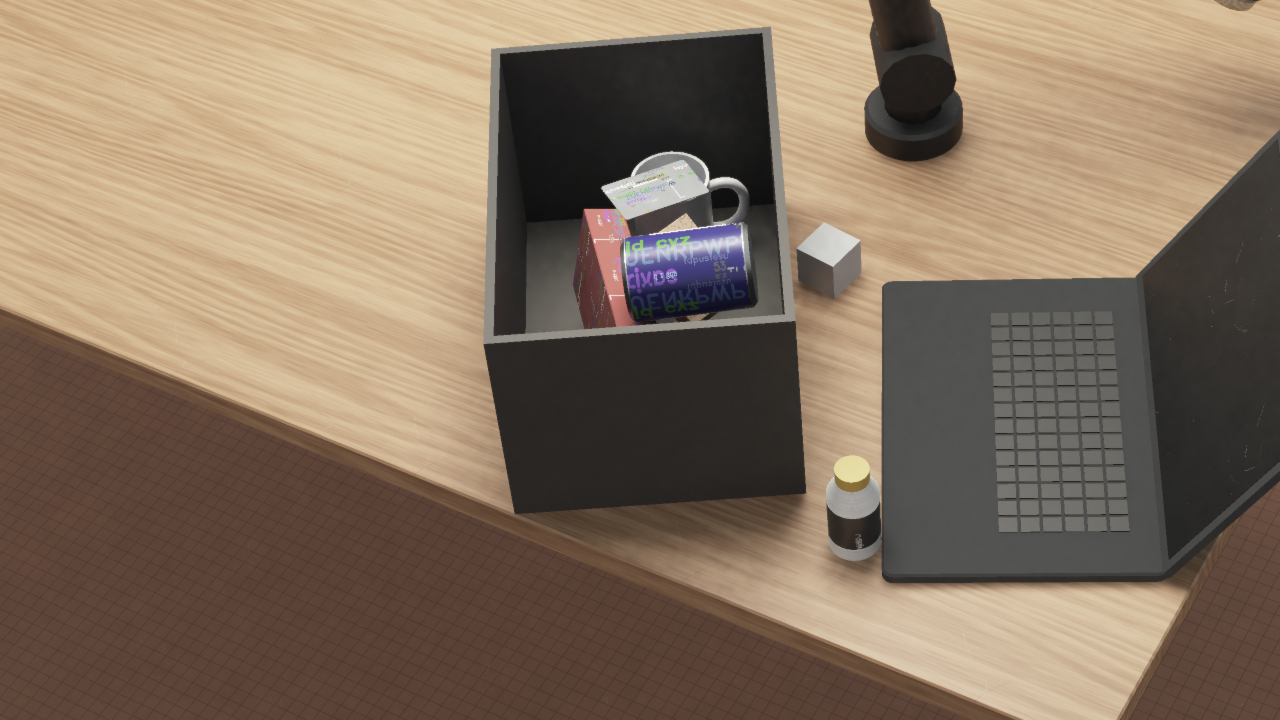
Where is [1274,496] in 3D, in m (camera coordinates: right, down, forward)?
(0.826, 0.178, 3.542)

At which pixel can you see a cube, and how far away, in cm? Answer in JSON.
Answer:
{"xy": [829, 260], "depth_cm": 254.7}

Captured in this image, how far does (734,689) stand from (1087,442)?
1.089 m

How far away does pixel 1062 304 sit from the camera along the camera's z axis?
8.287 ft

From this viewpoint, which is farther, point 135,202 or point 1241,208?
point 135,202

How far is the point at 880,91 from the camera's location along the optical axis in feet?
8.913

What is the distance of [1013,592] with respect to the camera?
2.315 meters

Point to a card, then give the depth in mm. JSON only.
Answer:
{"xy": [654, 189], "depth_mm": 2506}

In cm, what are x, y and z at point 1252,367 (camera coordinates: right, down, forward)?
(51.6, 0.6, 229.2)

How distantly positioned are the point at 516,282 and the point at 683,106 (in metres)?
0.235

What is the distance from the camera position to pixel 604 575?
354.6cm

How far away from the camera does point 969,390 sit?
246.2 centimetres

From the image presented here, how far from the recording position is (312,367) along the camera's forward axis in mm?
2569

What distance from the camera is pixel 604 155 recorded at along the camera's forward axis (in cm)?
261.4

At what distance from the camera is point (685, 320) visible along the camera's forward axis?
240.2 cm

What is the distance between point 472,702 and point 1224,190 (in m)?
1.353

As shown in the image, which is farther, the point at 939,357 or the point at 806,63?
the point at 806,63

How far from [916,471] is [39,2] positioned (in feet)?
3.883

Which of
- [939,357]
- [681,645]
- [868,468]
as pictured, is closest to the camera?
[868,468]
